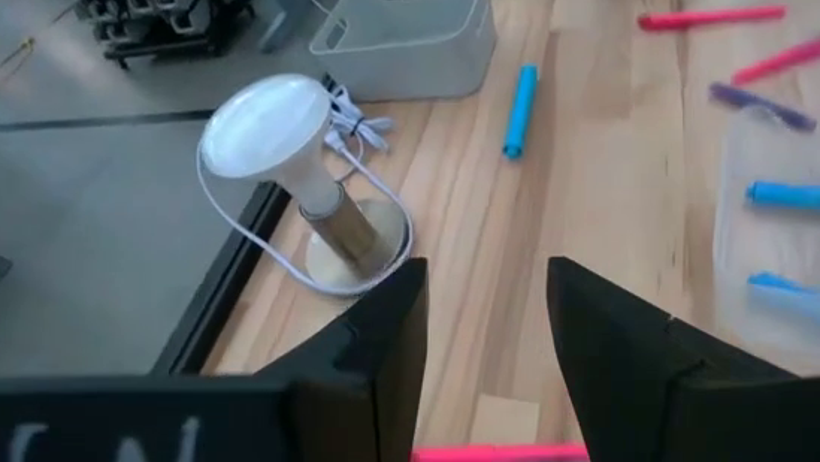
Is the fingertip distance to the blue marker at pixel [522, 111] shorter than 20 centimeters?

No.

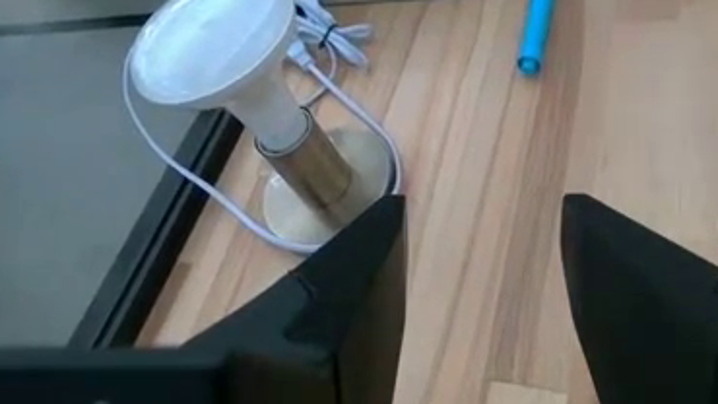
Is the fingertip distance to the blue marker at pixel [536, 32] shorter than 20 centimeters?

No.

